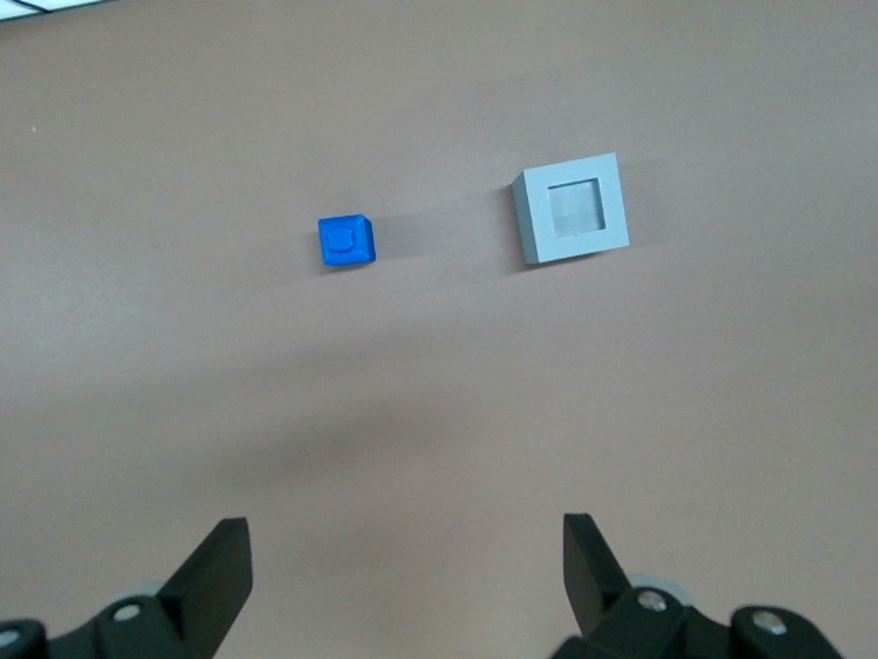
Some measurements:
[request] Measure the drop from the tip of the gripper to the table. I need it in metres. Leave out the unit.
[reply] 0.447
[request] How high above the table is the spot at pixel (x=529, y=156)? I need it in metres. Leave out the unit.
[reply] 0.000
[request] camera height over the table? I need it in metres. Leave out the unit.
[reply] 0.596
